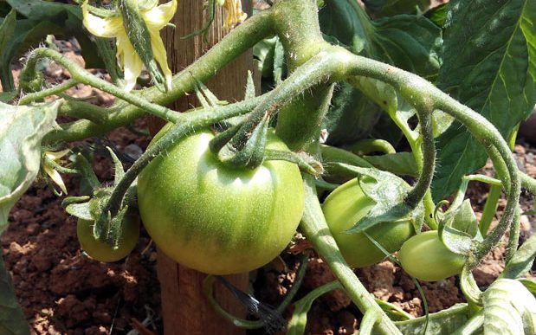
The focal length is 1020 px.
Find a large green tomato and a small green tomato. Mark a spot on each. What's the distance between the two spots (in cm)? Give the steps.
Large green tomato: at (219, 207), depth ≈ 36.9 cm
Small green tomato: at (353, 212), depth ≈ 41.8 cm
Offset in the image plane ≈ 5.3 cm
Depth offset = 41.8 − 36.9 = 4.9 cm
Distance = √(offset in the image plane² + depth offset²) = √(5.3² + 4.9²) = 7.2 cm
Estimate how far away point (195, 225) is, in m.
0.37
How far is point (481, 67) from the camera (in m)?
0.46
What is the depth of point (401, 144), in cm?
62.1
